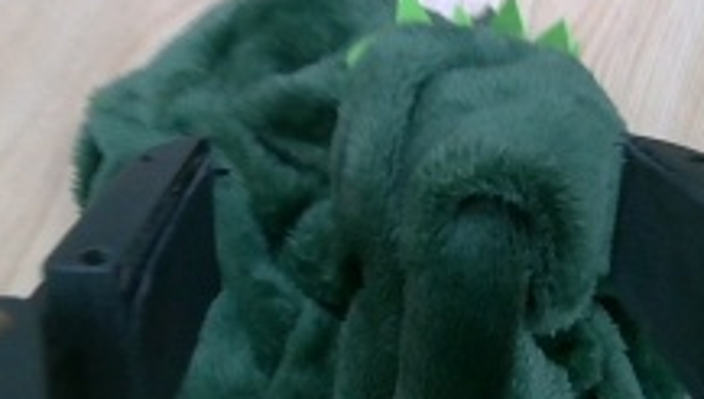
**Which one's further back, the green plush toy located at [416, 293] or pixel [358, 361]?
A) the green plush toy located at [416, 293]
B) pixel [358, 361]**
B

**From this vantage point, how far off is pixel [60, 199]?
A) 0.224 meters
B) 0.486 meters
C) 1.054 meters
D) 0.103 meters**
A

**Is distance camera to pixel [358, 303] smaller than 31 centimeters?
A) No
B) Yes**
B

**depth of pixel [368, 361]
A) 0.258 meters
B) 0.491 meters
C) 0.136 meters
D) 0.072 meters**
C

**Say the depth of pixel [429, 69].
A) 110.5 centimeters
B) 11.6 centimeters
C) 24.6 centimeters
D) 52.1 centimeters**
B

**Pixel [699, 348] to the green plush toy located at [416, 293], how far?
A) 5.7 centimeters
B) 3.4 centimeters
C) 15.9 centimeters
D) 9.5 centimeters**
B

